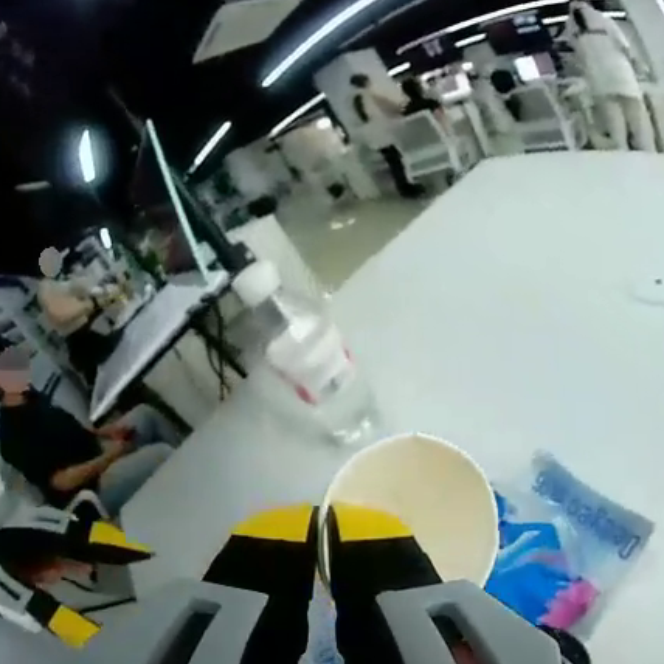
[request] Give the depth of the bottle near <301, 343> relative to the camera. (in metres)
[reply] about 0.232 metres
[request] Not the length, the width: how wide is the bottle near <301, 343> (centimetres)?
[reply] about 5.6 centimetres
